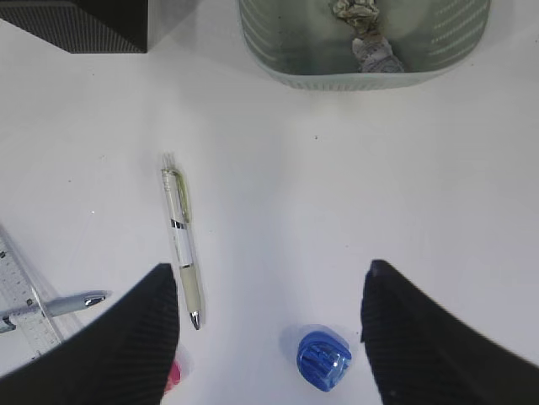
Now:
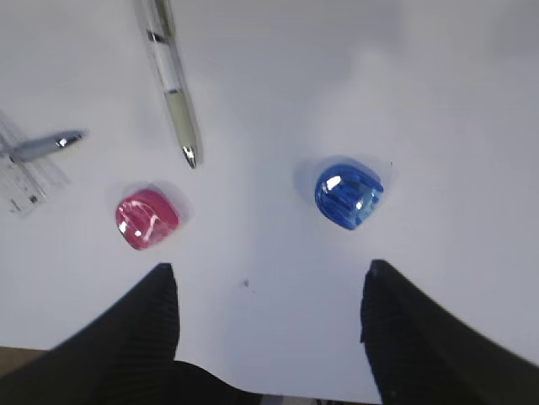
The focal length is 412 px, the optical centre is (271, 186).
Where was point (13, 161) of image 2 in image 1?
[44, 316]
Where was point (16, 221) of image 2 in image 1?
hidden
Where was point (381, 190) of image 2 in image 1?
[349, 357]
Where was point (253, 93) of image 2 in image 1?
[249, 270]
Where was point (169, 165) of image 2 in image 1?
hidden
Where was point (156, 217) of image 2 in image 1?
hidden
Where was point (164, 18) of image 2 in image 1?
[185, 212]
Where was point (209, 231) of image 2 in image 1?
[205, 384]
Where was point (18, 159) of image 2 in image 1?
[48, 315]
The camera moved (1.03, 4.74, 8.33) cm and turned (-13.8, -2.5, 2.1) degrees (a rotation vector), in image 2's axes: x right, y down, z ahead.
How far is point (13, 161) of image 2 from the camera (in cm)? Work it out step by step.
In image 1: (44, 316)
Lens distortion: small
Without the rotation = (44, 316) rotated by (13.8, 2.5, -2.1) degrees = (79, 218)
Shift in x = 79 - 13 = 66 px
Pixels from centre = 79 - 271 = -192 px
Depth = (focal length × move right - pixels from centre × move ahead) / shift = (412 × 1.03 - (-192) × 8.33) / 66 = (424.36 - (-1599.36)) / 66 = 2023.72 / 66 = 30.7 cm
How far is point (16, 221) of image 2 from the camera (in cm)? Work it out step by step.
In image 1: hidden, so can't triangulate
Depth by eye ≈ 33.1 cm
